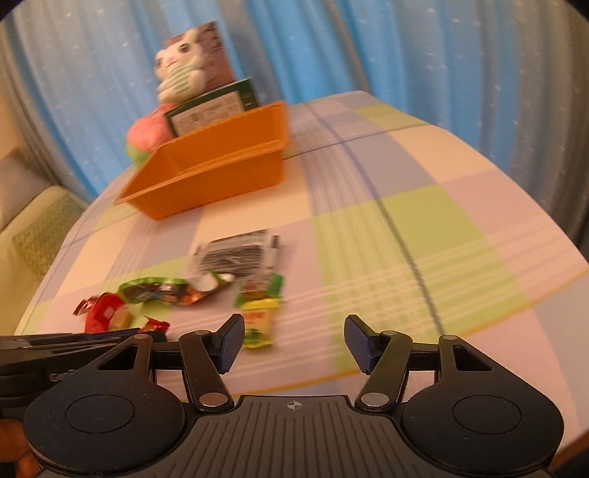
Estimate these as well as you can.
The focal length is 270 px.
<question>Which has more distance from the camera: pixel (422, 318) or pixel (256, 189)?</question>
<answer>Of pixel (256, 189) and pixel (422, 318), the camera is farther from pixel (256, 189).</answer>
<question>Determine whether the yellow-green sachet near (260, 313) or pixel (311, 221) is closer to the camera.</question>
<answer>Weighing the yellow-green sachet near (260, 313) against pixel (311, 221) for camera distance, the nearer is the yellow-green sachet near (260, 313).</answer>
<question>From this vantage point, how far off is pixel (433, 240)?</question>
<answer>As far as I can tell, pixel (433, 240) is 8.5 inches from the camera.</answer>
<question>dist the yellow-green sachet near (260, 313) to pixel (122, 167)?</question>
<answer>The Euclidean distance from the yellow-green sachet near (260, 313) to pixel (122, 167) measures 51.4 inches.</answer>
<question>What's the depth of pixel (500, 248) in this frame?</question>
<answer>The distance from the camera to pixel (500, 248) is 7.3 inches.</answer>
<question>Between pixel (500, 248) and pixel (414, 178), what's the distance?</question>
<answer>The straight-line distance between pixel (500, 248) and pixel (414, 178) is 5.4 inches.</answer>
<question>At what distance from the camera does pixel (122, 167) appear?</question>
<answer>The distance from the camera to pixel (122, 167) is 43.7 inches.</answer>
<question>Estimate how far from the lens pixel (414, 178) is.</question>
<answer>From where the picture was taken, pixel (414, 178) is about 11.4 inches away.</answer>
